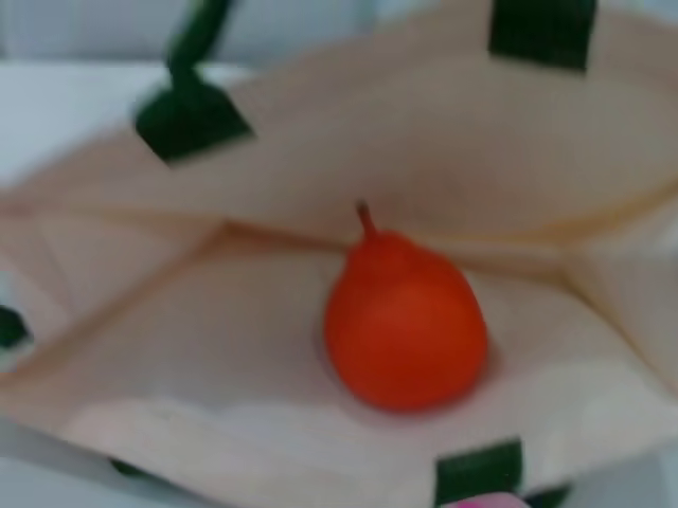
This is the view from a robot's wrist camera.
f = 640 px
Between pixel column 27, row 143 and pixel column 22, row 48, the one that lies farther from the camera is pixel column 22, row 48.
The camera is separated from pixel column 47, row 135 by 21.7 inches.
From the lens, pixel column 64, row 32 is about 26.3 inches away.
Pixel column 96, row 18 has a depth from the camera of 26.2 inches.
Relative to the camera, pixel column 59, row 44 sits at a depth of 26.6 inches.
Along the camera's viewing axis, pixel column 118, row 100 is 24.6 inches out.
